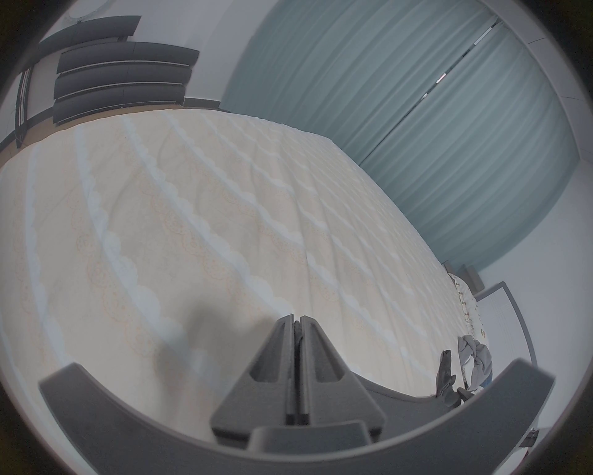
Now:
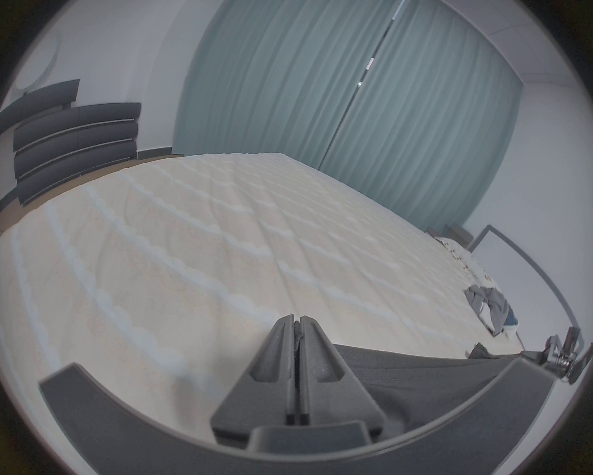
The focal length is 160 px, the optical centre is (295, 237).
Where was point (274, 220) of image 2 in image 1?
[311, 207]
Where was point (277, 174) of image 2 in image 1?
[321, 159]
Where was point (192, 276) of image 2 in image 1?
[215, 244]
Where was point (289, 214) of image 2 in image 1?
[326, 205]
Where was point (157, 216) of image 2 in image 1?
[192, 168]
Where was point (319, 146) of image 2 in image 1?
[368, 143]
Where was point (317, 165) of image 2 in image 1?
[359, 162]
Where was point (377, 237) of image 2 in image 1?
[401, 255]
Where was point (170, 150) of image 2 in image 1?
[217, 105]
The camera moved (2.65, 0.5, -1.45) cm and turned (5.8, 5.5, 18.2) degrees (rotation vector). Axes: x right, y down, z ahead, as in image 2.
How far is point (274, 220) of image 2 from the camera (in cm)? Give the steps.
Same point in image 1: (311, 207)
Lens distortion: small
With the camera's turn undone = (311, 207) rotated by (-5.8, -5.5, -18.2) degrees = (288, 222)
Parallax in x = 288 - 274 = 14 px
Pixels from centre = 288 - 295 = -7 px
Depth = (focal length * move right - pixels from centre * move ahead) / parallax = (160 * 2.65 - (-7) * (-1.45)) / 14 = (424 - 10.15) / 14 = 413.85 / 14 = 29.6 cm
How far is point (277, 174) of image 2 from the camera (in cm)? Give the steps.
Same point in image 1: (321, 159)
Lens distortion: too large to triangulate
Depth by eye ~ 55.8 cm
